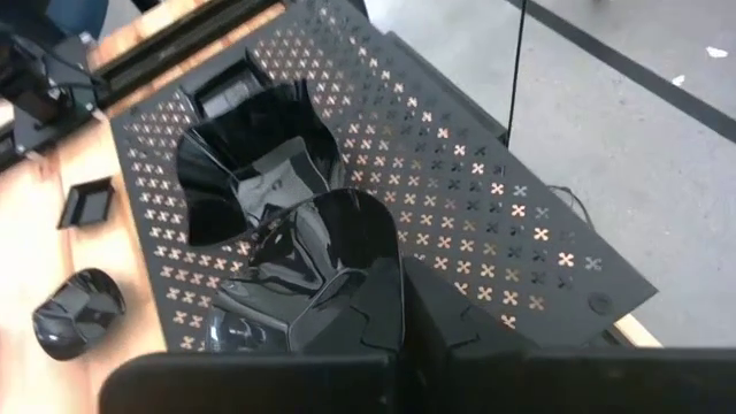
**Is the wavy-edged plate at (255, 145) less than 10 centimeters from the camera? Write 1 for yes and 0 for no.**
0

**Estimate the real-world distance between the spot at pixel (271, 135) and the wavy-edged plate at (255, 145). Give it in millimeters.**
~12 millimeters

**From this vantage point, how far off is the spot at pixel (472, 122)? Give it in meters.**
~0.219 meters

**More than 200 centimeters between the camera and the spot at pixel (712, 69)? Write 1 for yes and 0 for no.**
0

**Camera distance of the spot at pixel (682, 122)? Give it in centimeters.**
~118.4 centimeters

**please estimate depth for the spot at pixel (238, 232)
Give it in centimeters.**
~21.0 centimeters

